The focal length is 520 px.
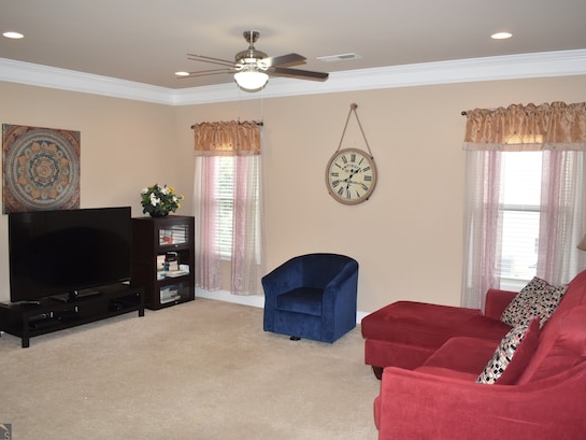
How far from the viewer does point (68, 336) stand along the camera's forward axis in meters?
5.24

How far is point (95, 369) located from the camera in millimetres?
4384

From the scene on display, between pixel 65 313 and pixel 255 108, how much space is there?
125 inches

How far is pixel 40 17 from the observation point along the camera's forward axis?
12.1ft

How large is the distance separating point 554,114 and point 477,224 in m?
1.18

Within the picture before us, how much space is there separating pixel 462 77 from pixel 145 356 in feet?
13.1

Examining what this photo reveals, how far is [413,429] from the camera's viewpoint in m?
2.48

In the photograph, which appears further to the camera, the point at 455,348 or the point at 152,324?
the point at 152,324

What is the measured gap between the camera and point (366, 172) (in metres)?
5.66

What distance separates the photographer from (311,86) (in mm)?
5935

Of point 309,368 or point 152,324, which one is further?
point 152,324

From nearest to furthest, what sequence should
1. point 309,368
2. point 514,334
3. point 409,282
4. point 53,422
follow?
point 514,334 < point 53,422 < point 309,368 < point 409,282

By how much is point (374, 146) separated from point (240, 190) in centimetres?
178

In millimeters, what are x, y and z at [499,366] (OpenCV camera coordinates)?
(1004, 711, 2561)

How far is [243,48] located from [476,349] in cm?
306

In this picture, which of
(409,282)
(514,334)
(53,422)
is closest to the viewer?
(514,334)

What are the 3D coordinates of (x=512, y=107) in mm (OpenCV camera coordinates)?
(2021, -1041, 4841)

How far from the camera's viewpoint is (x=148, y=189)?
253 inches

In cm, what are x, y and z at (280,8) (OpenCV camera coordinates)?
(-9, -140, 345)

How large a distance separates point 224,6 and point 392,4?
1100 millimetres

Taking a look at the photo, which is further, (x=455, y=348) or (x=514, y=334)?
(x=455, y=348)

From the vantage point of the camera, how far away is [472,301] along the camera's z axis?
5119mm

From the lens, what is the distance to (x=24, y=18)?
3731 mm
